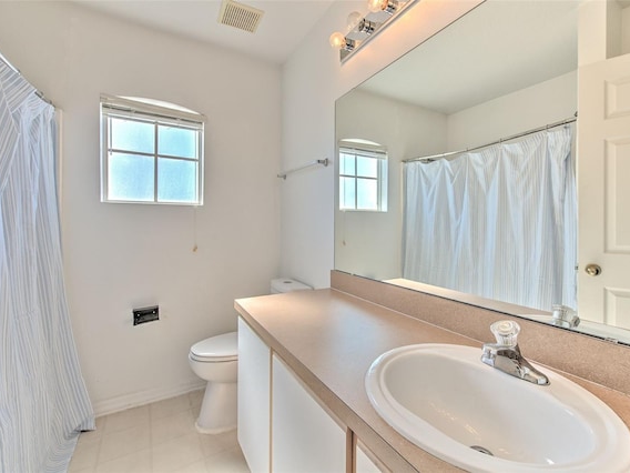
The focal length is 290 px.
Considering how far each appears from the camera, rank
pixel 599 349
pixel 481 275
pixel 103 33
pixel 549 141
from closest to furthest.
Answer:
pixel 599 349 → pixel 549 141 → pixel 481 275 → pixel 103 33

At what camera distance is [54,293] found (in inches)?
59.9

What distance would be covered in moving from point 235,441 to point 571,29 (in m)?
2.20

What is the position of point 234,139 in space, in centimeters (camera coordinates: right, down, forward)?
(-60, -73, 220)

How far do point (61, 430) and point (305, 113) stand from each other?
7.57 ft

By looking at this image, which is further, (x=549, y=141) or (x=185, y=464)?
(x=185, y=464)

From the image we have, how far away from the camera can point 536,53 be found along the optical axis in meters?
0.84

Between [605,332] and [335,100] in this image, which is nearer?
[605,332]

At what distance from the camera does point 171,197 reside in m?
2.05

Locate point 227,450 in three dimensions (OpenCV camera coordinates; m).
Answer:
(-0.46, 1.13, 1.55)

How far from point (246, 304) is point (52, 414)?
1.20 metres

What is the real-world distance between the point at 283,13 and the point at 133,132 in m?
1.21

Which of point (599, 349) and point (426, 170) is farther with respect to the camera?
point (426, 170)

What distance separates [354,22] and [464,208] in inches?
40.0

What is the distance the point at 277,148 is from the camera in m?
2.35

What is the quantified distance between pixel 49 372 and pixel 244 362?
1.05 meters

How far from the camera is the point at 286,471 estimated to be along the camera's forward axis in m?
0.89

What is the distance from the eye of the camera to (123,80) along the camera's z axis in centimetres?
187

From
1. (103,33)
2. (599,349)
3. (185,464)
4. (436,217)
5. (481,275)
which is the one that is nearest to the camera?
(599,349)

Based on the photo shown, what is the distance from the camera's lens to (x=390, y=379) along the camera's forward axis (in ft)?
2.26

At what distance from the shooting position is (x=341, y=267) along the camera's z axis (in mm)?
1634

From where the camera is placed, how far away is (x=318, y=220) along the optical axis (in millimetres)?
1850

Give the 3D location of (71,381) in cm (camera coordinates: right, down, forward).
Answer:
(-135, 81, 165)
